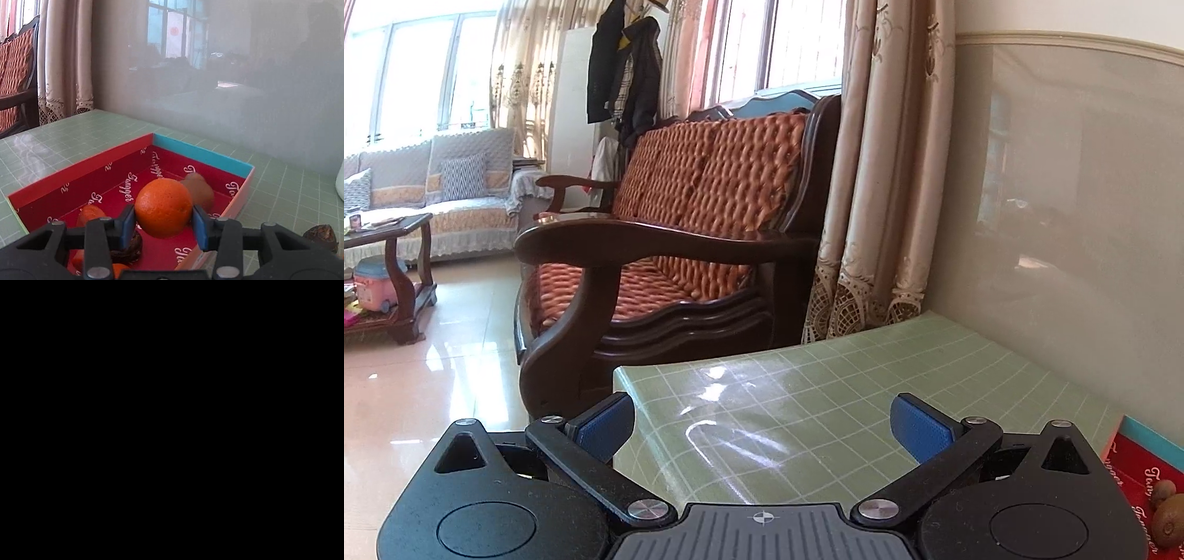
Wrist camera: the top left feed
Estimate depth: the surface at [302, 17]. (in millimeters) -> 326 mm.
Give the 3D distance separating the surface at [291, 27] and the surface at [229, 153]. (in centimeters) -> 29.0 cm.
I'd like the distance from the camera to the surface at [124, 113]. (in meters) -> 0.662 m.
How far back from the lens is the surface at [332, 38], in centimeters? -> 30.3 cm.
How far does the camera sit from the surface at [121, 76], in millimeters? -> 631 mm.
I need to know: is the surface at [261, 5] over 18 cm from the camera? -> Yes.
